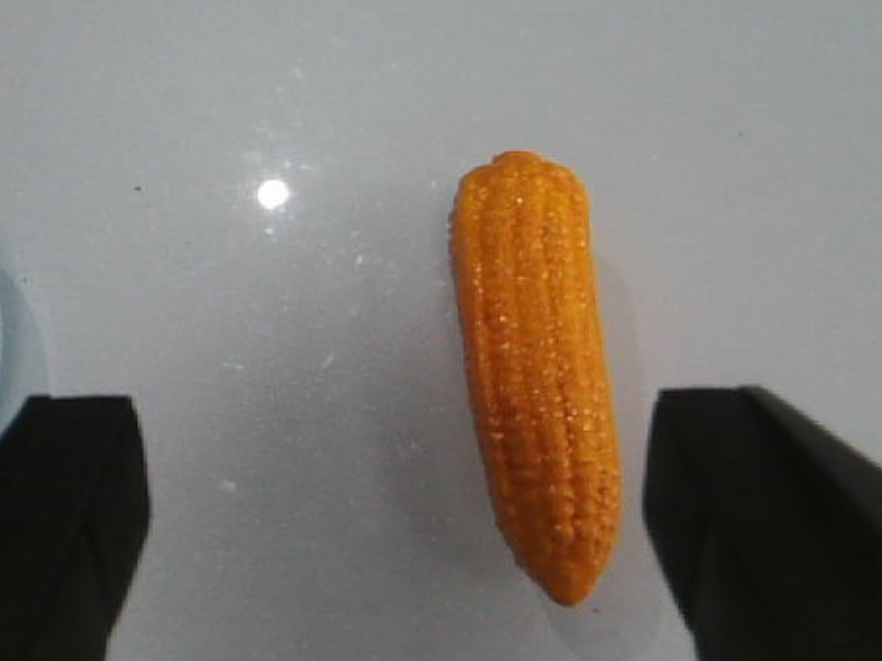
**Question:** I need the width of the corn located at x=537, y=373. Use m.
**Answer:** Around 0.04 m, I'd say.

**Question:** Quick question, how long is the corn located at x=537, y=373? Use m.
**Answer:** Around 0.14 m, longest side.

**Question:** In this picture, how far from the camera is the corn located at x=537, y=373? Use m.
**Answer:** I'd estimate 0.28 m.

